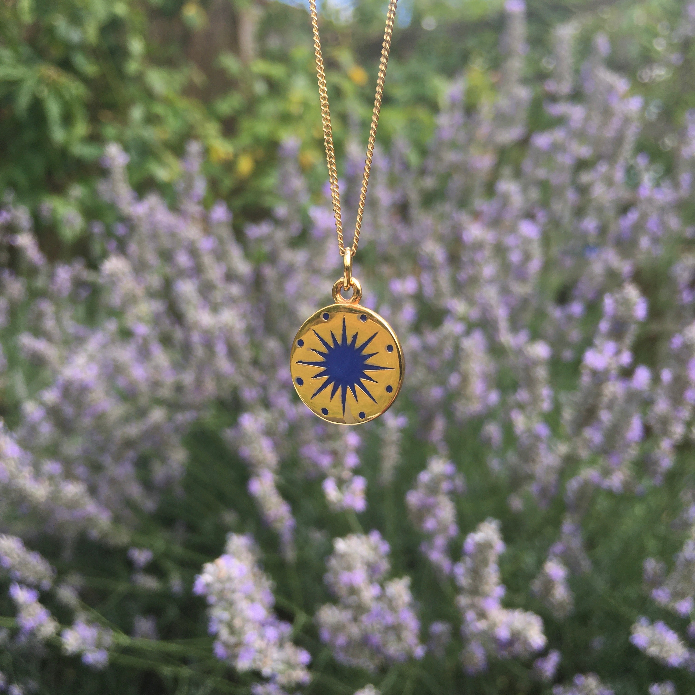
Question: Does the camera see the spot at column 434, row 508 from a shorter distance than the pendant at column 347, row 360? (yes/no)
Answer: No.

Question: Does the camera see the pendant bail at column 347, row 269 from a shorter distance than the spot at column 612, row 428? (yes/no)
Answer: Yes.

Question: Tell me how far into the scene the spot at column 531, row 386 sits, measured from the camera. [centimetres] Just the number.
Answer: 17.3

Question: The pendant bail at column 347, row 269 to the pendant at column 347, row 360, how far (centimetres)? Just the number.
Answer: 1.2

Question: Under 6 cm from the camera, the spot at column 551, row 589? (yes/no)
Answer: No.

